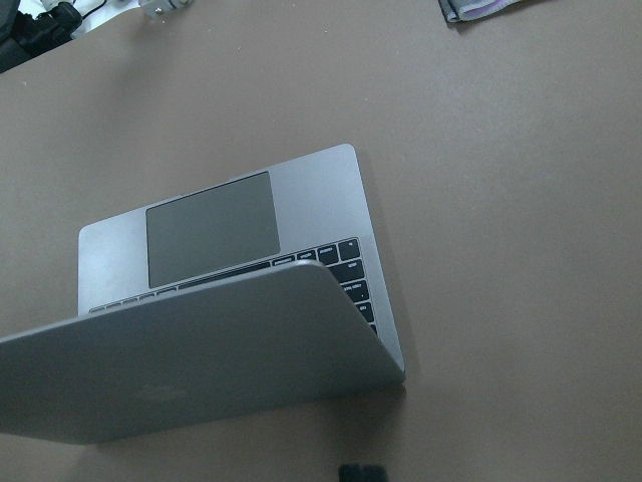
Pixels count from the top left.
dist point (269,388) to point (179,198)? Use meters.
0.227 m.
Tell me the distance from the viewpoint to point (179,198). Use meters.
0.463 m.
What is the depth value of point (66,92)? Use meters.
0.571 m.
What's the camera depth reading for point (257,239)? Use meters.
0.423 m.
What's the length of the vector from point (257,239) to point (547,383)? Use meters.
0.259 m.
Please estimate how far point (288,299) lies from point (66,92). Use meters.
0.515 m.
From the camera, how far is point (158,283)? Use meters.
0.439 m.
